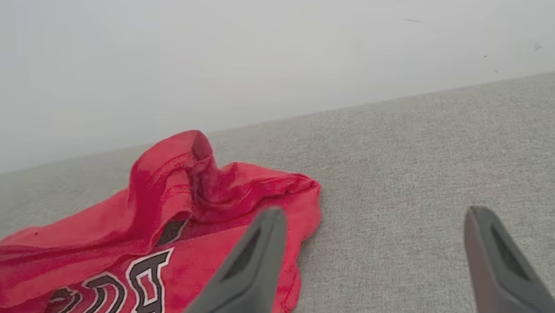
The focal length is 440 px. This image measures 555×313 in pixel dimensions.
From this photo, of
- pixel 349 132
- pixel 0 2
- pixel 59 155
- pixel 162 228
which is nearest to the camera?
pixel 162 228

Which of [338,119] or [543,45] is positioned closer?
[338,119]

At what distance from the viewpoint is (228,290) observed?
0.088 m

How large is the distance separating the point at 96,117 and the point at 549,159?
61.7 centimetres

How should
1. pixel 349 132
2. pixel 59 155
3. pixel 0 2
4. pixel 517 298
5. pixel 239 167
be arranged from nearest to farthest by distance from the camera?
pixel 517 298
pixel 239 167
pixel 349 132
pixel 0 2
pixel 59 155

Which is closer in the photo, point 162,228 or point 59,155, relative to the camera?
point 162,228

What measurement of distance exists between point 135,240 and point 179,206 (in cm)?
4.0

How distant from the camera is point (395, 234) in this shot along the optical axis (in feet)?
0.897

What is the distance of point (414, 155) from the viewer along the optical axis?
1.092 feet

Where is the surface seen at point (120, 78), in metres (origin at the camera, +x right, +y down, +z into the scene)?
(-0.210, -0.108, 0.657)

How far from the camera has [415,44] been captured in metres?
0.556

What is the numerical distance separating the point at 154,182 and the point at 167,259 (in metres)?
0.049

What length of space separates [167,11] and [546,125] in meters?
0.468

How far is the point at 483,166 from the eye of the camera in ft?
0.972

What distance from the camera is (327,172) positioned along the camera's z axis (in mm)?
351

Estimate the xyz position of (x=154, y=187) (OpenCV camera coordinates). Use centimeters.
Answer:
(-7.3, 1.9, 29.1)

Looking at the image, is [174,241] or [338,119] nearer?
[174,241]

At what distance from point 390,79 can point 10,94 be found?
53.9 centimetres

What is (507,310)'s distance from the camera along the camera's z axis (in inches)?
2.95

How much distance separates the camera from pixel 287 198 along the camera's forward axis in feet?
1.042

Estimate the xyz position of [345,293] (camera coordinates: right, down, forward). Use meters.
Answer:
(0.039, 0.078, 0.253)

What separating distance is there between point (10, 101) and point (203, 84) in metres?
0.285

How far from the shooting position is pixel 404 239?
268 mm
